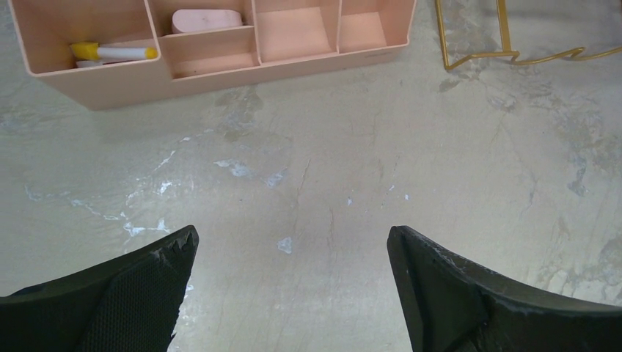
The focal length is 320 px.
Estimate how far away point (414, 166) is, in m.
0.377
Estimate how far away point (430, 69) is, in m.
0.390
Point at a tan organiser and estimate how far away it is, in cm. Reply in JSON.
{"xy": [303, 37], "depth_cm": 32.5}
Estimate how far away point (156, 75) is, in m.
0.255
